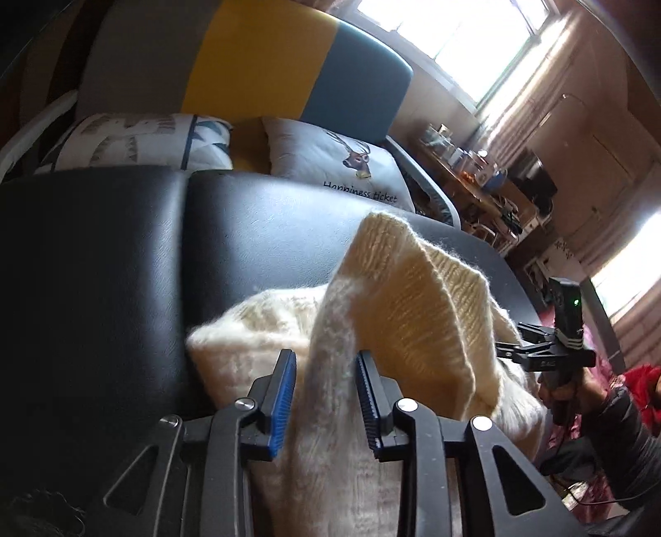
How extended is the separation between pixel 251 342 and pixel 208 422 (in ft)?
0.22

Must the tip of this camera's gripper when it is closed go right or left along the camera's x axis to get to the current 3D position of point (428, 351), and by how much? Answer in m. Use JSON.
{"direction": "right", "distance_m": 0.054}

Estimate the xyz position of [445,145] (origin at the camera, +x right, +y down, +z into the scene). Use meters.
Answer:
(0.703, -0.816, 1.185)

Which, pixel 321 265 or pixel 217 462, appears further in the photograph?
pixel 321 265

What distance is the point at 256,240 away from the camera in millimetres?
246

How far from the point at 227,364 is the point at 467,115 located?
1976mm

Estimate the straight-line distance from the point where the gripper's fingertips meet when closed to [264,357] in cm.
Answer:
3.3

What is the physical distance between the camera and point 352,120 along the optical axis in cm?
84.0

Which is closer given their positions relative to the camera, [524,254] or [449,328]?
[449,328]

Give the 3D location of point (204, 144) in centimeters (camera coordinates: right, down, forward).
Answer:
(-27.7, -32.6, 47.1)

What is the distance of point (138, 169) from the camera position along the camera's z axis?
0.22 m

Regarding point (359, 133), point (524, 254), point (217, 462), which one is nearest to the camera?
point (217, 462)

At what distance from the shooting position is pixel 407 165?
2.912 ft

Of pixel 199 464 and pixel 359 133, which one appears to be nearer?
pixel 199 464

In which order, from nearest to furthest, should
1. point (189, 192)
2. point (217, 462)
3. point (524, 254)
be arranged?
point (217, 462) < point (189, 192) < point (524, 254)

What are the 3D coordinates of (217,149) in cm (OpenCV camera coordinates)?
(-25.3, -32.0, 49.4)

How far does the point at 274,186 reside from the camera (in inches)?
12.46

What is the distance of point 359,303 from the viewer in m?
0.12

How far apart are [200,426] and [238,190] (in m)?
0.27

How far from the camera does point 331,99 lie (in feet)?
2.46

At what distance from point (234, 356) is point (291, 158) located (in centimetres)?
64.6

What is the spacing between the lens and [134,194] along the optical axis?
0.20 m

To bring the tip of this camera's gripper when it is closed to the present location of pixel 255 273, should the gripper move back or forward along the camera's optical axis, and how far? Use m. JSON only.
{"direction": "forward", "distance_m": 0.093}

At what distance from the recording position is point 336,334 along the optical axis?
11.4 cm

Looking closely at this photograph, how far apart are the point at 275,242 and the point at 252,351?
0.15m

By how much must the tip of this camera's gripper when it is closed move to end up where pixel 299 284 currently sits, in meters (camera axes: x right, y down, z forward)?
(-0.024, -0.036, 0.109)

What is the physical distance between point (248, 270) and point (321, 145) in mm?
632
